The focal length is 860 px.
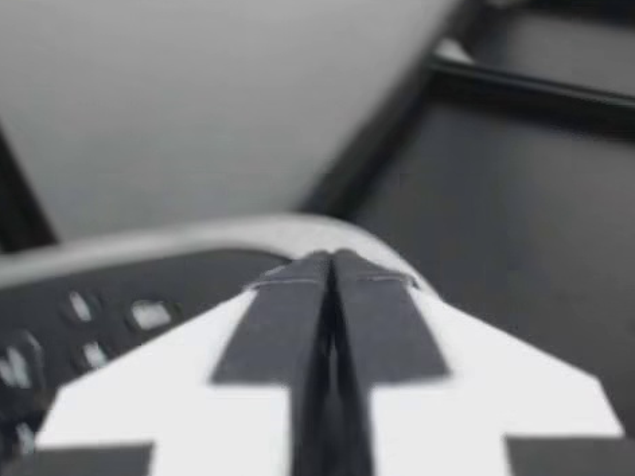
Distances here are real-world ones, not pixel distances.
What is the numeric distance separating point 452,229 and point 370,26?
14.9 cm

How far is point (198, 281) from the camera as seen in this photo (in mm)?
190

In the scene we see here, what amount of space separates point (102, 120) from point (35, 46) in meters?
0.06

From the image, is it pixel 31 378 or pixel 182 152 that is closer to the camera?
pixel 31 378

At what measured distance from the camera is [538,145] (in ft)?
1.90

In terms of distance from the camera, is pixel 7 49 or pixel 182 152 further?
pixel 182 152

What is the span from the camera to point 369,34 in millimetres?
572

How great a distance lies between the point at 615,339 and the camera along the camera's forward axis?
462 mm

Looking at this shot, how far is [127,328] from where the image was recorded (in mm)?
178

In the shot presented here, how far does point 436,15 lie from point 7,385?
53.9cm

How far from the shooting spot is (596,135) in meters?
0.58

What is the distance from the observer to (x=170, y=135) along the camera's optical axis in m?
0.44

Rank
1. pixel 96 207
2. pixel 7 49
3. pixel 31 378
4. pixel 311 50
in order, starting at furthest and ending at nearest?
1. pixel 311 50
2. pixel 96 207
3. pixel 7 49
4. pixel 31 378

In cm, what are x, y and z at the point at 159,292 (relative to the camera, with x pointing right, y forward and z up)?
(-3.4, 18.7, -1.2)

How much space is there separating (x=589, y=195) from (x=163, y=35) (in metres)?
0.29

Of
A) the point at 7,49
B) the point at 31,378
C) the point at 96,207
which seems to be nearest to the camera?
the point at 31,378

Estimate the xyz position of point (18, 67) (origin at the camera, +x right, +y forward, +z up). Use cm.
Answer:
(-12.2, 35.3, 7.0)

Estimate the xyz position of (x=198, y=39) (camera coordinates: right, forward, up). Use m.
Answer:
(-0.060, 0.436, 0.101)

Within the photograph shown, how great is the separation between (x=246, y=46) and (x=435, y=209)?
165 mm

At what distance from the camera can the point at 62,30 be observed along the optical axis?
360mm

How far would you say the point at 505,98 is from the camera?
24.00 inches

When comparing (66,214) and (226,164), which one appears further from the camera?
(226,164)

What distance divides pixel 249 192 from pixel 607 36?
0.31m
